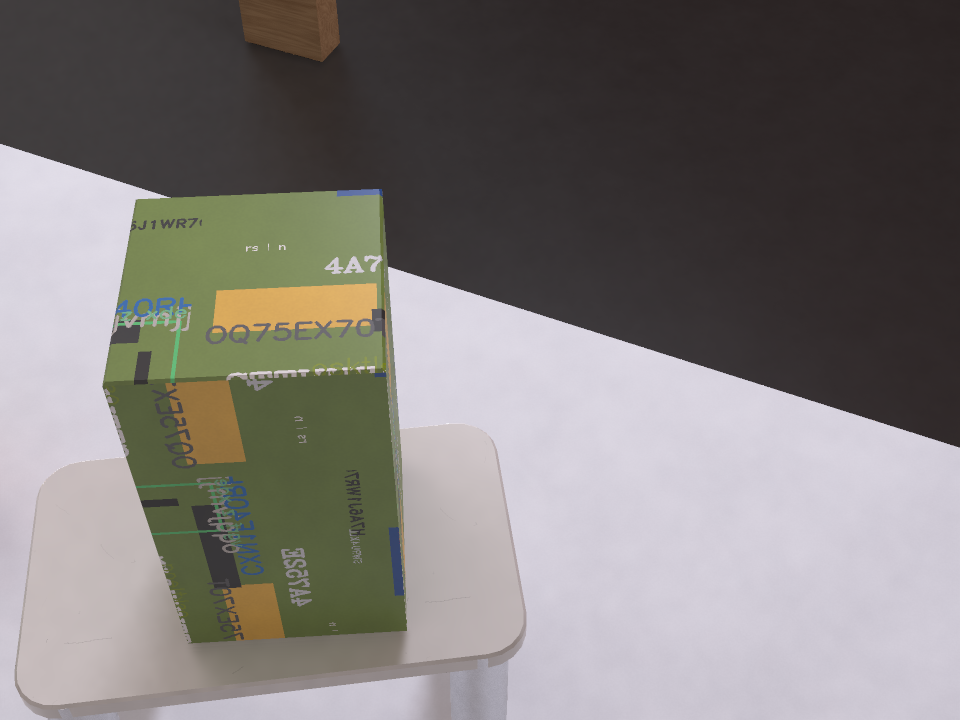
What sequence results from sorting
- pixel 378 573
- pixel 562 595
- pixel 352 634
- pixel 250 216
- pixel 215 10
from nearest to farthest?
pixel 250 216 < pixel 378 573 < pixel 352 634 < pixel 562 595 < pixel 215 10

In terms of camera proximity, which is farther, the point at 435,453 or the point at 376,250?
the point at 435,453

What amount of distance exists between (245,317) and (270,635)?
0.125 meters

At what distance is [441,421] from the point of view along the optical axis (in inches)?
24.96

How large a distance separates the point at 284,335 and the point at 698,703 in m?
0.293

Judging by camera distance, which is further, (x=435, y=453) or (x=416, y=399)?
(x=416, y=399)

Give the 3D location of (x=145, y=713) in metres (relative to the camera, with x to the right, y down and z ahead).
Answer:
(-0.139, 0.147, 0.528)

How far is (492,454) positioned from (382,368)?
14.8 cm

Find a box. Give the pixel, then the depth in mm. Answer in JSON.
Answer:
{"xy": [264, 411], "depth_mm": 323}

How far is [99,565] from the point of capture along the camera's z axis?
425 mm

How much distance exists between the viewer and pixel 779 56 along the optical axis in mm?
2238

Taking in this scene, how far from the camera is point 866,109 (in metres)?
2.134

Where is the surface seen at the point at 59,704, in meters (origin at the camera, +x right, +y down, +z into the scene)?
(-0.130, 0.106, 0.391)

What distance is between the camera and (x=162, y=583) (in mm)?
421

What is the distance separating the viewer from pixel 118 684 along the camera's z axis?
39.6 centimetres

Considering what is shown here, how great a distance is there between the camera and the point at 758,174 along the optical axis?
2018mm

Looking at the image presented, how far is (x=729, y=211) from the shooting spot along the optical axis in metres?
1.958

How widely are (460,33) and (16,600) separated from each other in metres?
1.866
